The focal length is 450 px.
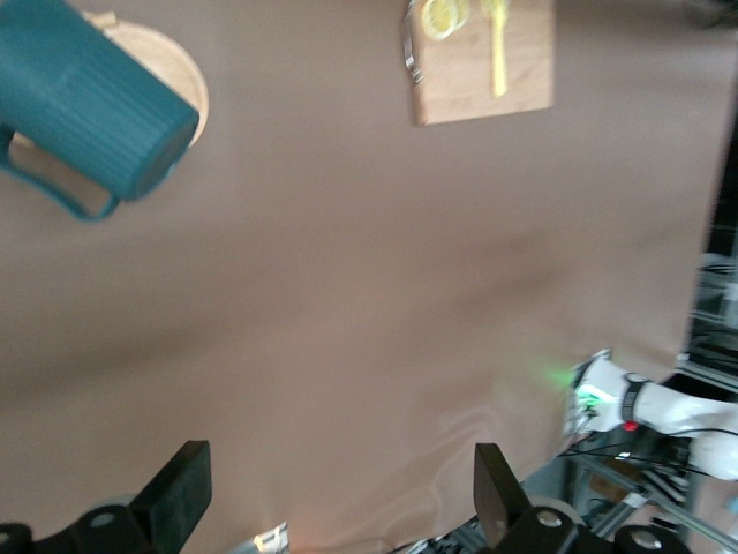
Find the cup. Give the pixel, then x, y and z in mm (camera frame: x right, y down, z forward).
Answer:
(92, 110), at (-218, -134, 345)

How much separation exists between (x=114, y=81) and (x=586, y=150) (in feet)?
3.10

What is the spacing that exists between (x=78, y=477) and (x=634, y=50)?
51.80 inches

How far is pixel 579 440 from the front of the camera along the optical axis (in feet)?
4.18

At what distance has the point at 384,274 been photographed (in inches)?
29.02

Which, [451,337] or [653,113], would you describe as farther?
[653,113]

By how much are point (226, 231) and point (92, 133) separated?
0.755 ft

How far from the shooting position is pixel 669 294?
1.44 metres

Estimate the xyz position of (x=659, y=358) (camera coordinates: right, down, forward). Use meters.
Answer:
(0.969, 0.259, 1.501)

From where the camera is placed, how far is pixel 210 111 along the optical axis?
1.744 feet

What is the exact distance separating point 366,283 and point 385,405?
238 millimetres

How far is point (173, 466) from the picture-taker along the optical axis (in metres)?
0.13

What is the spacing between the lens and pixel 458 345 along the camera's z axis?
88.4 centimetres

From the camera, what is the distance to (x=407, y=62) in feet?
2.21

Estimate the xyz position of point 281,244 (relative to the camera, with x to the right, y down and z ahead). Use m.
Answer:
(-0.126, -0.052, 0.622)

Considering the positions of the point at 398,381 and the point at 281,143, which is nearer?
the point at 281,143

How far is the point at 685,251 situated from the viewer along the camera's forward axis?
4.696 ft

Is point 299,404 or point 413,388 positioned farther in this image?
point 413,388
